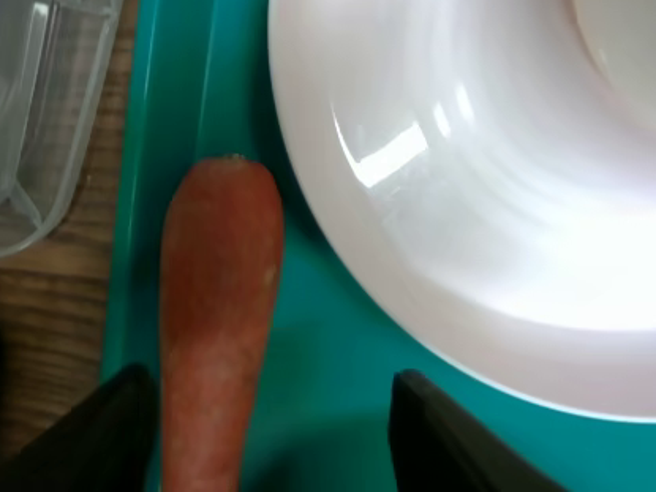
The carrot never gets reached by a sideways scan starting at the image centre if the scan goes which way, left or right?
right

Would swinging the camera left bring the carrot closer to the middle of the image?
yes

